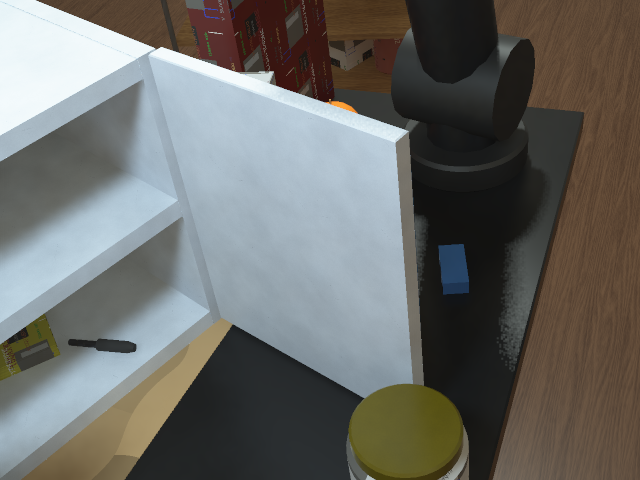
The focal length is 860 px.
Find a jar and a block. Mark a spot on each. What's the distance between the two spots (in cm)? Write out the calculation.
Jar: pixel (407, 436), depth ≈ 58.5 cm
Block: pixel (453, 269), depth ≈ 82.2 cm
Difference in the image plane ≈ 12.6 cm
Depth difference = 82.2 − 58.5 = 23.7 cm
Straight-line distance = √(difference in the image plane² + depth difference²) = √(12.6² + 23.7²) = 26.8 cm
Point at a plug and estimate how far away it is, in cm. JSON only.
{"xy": [105, 345], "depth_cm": 78.2}
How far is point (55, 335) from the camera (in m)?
0.813
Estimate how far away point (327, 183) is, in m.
0.588
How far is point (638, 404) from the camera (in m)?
1.476
